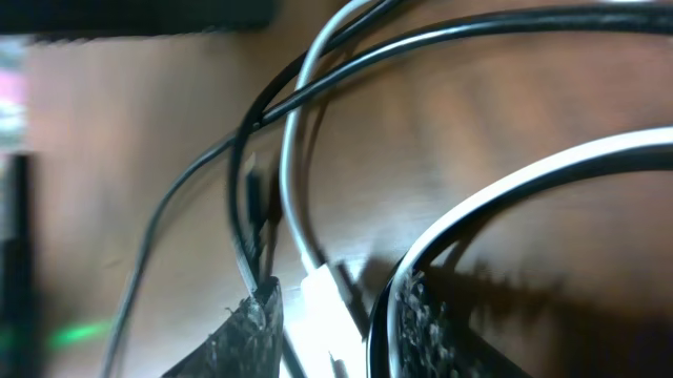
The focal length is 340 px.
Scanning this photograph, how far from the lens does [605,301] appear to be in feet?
0.233

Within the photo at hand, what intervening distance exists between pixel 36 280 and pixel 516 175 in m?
0.421

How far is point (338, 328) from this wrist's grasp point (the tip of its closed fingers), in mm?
15

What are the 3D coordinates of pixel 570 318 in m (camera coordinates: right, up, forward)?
(0.052, -0.029, 0.074)

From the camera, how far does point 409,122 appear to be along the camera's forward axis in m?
0.103

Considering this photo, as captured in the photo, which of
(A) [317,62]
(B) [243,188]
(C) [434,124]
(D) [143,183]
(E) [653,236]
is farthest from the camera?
(D) [143,183]

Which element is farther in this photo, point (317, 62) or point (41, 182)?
point (41, 182)

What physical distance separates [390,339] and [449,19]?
0.092 metres

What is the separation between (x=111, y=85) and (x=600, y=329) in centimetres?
31.5

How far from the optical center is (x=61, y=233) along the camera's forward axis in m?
0.302

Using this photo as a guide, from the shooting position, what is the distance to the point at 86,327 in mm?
245

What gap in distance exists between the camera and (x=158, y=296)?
0.608 ft

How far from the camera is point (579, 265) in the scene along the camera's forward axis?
7.4cm

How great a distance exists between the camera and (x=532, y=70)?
83mm

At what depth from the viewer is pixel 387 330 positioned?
9.6cm

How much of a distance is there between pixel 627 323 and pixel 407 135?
0.218 feet

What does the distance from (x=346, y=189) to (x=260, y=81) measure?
0.069 metres

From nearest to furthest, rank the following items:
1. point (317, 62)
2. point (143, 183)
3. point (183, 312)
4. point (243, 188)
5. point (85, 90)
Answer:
point (317, 62) → point (243, 188) → point (183, 312) → point (143, 183) → point (85, 90)

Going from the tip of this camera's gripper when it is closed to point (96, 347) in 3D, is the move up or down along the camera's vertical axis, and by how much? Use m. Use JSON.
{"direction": "down", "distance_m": 0.074}

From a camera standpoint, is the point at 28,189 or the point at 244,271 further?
the point at 28,189

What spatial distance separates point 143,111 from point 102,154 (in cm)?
6.9

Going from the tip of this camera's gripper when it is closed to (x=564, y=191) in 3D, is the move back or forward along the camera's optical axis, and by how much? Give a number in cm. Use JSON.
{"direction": "back", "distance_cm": 1.8}

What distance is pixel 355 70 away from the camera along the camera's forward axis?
11.4cm

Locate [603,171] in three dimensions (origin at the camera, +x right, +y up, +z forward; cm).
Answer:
(5.8, 0.3, 7.3)

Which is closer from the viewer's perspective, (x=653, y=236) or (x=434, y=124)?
(x=653, y=236)

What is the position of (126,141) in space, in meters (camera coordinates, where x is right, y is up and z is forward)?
(-0.141, 0.032, 0.232)

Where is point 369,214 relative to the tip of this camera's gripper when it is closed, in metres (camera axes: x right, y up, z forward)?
(0.012, 0.026, 0.013)
